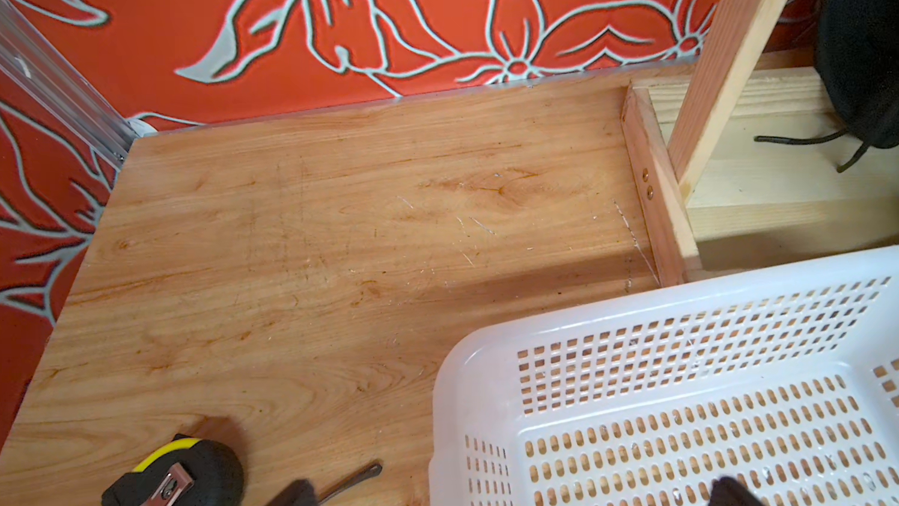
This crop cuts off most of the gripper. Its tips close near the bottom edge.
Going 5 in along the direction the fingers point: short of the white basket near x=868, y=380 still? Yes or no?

yes

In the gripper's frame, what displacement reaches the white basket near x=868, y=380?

right by 10.7 in, down by 4.7 in and forward by 6.9 in

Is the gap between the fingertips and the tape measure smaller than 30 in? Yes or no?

yes

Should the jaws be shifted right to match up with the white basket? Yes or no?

yes

